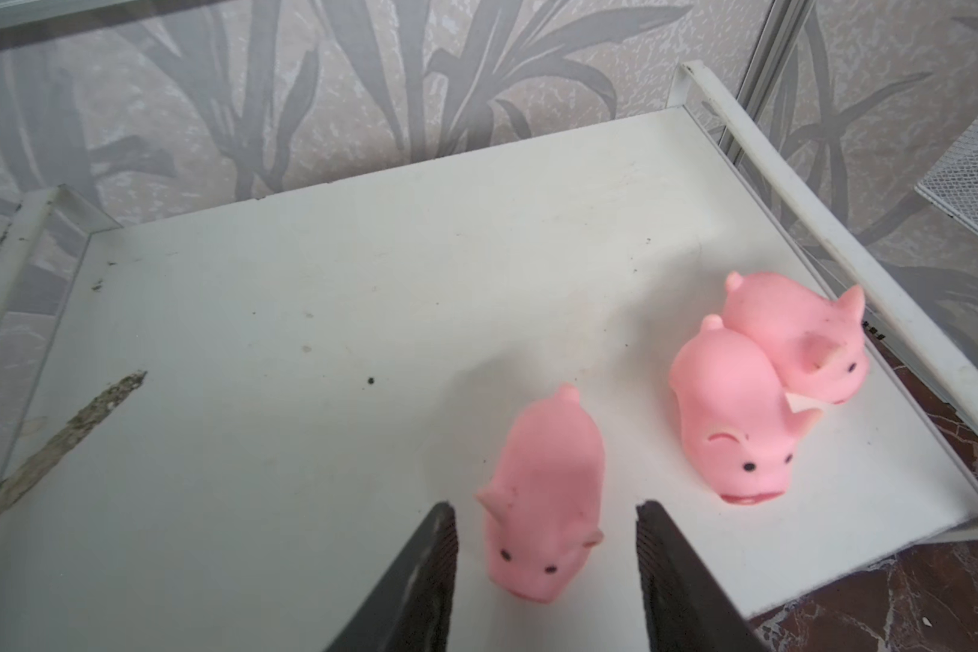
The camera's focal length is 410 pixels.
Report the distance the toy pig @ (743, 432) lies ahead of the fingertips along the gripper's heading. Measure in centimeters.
1.9 cm
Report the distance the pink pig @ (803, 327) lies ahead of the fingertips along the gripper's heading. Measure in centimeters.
4.5 cm
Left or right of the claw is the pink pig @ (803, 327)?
right
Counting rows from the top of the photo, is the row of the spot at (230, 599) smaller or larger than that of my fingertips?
larger
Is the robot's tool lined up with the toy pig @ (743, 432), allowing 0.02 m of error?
no
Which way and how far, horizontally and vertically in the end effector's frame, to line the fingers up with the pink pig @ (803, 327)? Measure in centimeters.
right by 8.0 cm, then up by 2.3 cm
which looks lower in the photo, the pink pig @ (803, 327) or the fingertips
the fingertips
